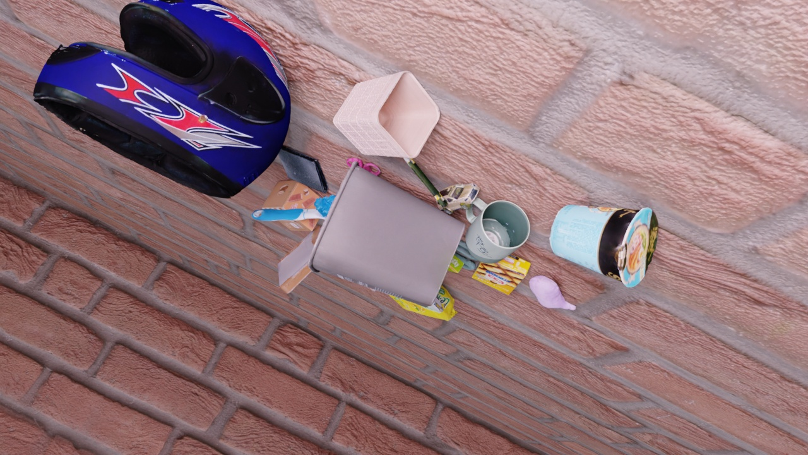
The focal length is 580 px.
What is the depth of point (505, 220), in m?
0.93
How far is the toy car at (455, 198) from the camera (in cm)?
96.2
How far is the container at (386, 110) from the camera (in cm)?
80.9
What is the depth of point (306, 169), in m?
1.18
